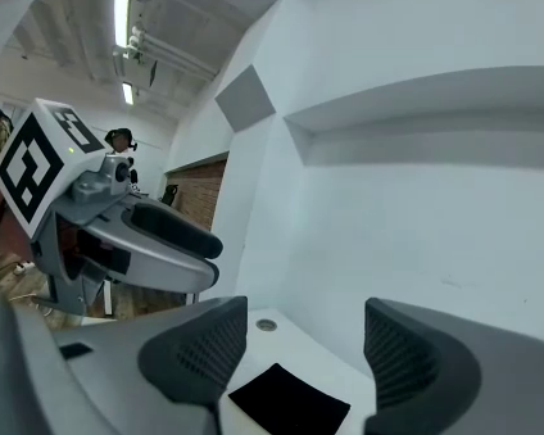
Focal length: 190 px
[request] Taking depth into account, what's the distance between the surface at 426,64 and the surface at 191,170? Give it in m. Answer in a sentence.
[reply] The surface at 426,64 and the surface at 191,170 sit about 2.846m from each other.
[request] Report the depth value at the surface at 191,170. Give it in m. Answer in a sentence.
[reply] The camera is separated from the surface at 191,170 by 2.675m.
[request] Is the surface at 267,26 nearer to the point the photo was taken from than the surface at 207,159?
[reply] Yes
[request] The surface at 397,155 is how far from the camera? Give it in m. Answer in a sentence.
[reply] The distance from the camera to the surface at 397,155 is 0.460m.
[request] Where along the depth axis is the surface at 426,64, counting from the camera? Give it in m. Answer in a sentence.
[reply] In this image, the depth of the surface at 426,64 is roughly 0.261m.
